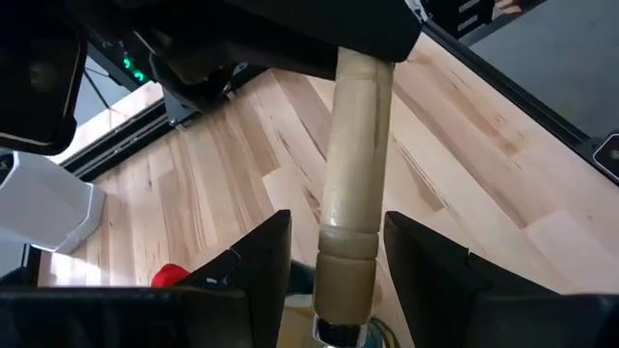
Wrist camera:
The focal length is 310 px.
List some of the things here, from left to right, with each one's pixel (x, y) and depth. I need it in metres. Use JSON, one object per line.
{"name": "white plastic container", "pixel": [44, 206], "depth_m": 0.450}
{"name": "red object", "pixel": [169, 275], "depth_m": 0.353}

